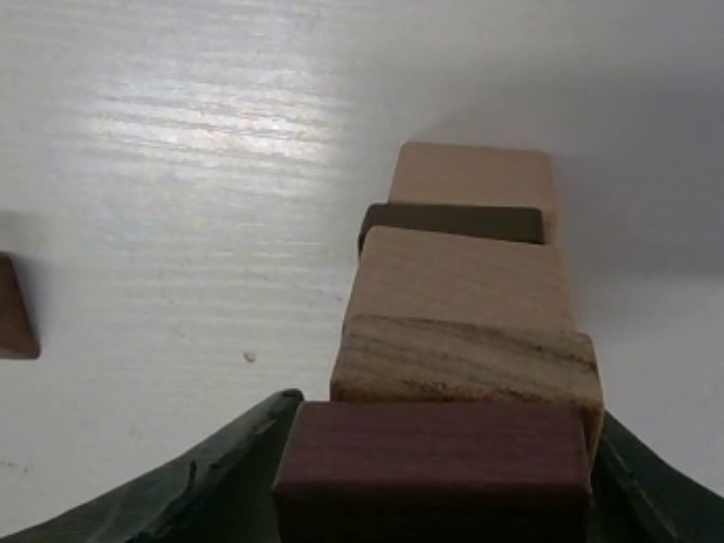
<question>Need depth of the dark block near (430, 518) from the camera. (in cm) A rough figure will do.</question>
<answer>About 8 centimetres from the camera.</answer>
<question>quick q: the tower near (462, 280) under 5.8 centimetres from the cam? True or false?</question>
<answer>false</answer>
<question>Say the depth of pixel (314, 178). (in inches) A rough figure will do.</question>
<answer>That's 7 inches.</answer>
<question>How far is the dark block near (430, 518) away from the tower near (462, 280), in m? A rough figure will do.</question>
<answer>Looks like 0.04 metres.</answer>
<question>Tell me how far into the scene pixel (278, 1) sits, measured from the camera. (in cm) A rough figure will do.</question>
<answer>Roughly 16 centimetres.</answer>
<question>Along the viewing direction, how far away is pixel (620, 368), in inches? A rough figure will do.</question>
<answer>Roughly 7 inches from the viewpoint.</answer>
